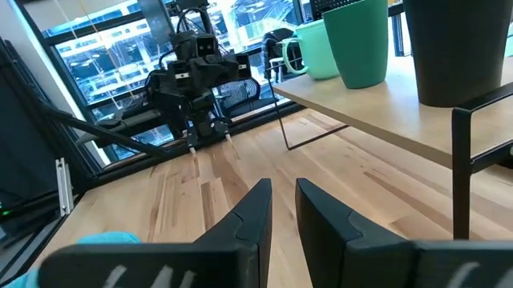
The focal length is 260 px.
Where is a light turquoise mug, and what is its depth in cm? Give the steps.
Location: (313, 39)
Edge pixels: (299, 26), (314, 78)
Apparent span = √((314 - 299)² + (78 - 26)²) = 54 px
Real span ≈ 9.1 cm
Depth = focal length × real span / apparent span = 260 × 9.1 / 54 = 43.8 cm
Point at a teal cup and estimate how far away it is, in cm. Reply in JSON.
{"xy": [357, 21], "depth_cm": 30.6}
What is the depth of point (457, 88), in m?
0.213
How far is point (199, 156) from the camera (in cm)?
71.0
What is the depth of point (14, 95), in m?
0.616
